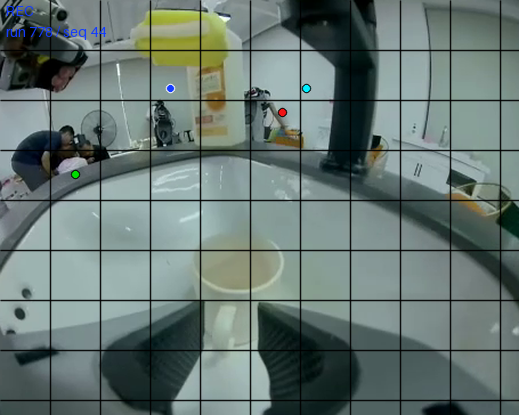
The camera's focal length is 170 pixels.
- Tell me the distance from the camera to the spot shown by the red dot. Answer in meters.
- 3.16 m
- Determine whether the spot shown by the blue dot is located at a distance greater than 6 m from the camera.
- No
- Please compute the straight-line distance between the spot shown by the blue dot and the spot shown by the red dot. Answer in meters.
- 2.61 m
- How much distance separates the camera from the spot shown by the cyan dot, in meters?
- 2.60 m
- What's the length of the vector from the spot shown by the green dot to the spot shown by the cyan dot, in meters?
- 3.27 m
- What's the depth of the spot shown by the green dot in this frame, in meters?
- 0.22 m
